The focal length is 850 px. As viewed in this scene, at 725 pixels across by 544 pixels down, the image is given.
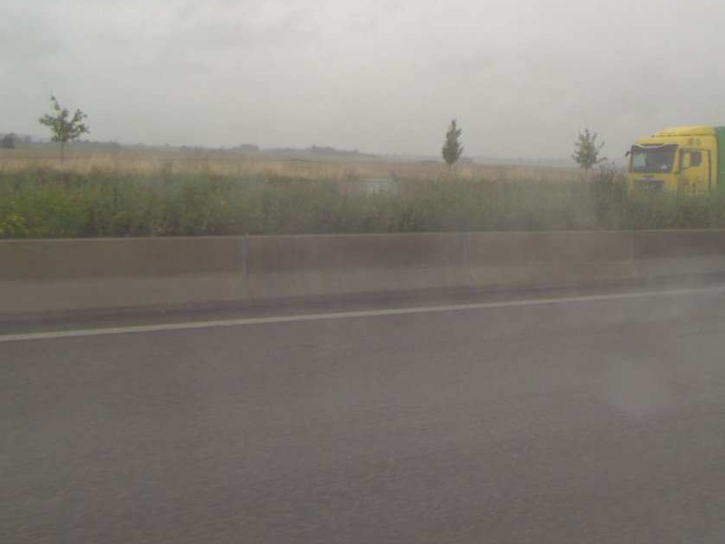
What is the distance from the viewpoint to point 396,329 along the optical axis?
27.8 ft

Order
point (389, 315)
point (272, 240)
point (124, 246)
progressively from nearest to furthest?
point (389, 315) < point (124, 246) < point (272, 240)

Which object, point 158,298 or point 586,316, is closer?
point 586,316

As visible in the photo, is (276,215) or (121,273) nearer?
(121,273)

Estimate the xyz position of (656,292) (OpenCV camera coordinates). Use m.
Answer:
(4.04, 0.26, 11.73)

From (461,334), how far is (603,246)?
6718 mm

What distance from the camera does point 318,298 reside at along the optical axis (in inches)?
440

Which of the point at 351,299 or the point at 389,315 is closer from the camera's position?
the point at 389,315

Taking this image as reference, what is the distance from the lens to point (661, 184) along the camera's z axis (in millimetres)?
15618

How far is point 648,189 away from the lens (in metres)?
15.3

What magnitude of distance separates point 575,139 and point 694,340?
39.2 metres

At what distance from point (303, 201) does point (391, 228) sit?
51.8 inches

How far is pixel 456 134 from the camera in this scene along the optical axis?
143 ft

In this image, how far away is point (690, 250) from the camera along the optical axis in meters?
11.4

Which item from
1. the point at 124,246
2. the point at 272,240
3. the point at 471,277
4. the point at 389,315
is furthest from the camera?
the point at 471,277

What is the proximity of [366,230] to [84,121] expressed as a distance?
85.1ft

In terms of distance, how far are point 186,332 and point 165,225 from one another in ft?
10.6

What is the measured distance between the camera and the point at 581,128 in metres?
48.7

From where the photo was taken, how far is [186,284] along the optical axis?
10308 millimetres

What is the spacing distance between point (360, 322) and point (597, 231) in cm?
686

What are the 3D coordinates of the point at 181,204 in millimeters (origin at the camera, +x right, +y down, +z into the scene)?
(-2282, -813, 10667)

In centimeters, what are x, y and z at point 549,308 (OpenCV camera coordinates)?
(211, 38, 964)

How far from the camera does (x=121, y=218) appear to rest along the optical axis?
10.7 meters
